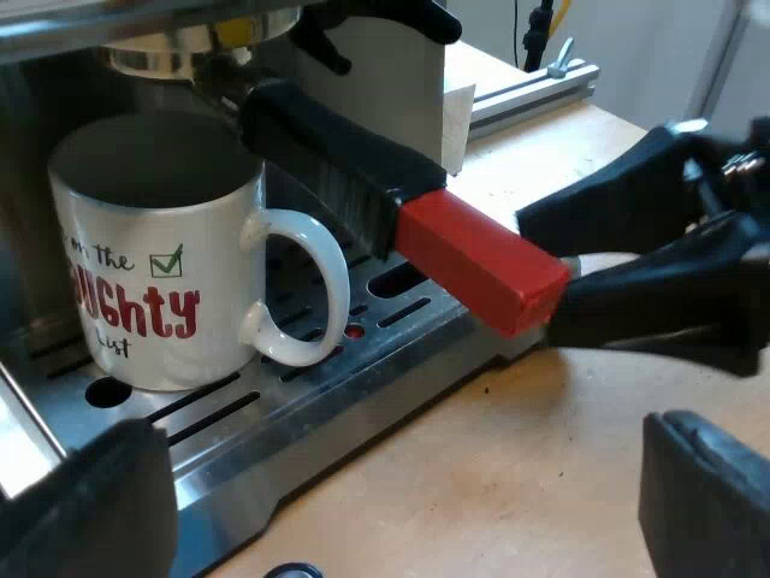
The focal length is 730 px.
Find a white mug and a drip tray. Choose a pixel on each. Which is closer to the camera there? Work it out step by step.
White mug: at (166, 223), depth ≈ 26.5 cm
Drip tray: at (262, 430), depth ≈ 31.3 cm
Comparison: 26.5 < 31.3
Closer to the camera: white mug
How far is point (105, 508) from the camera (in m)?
0.096
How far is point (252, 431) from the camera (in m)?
0.311
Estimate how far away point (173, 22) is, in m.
0.195
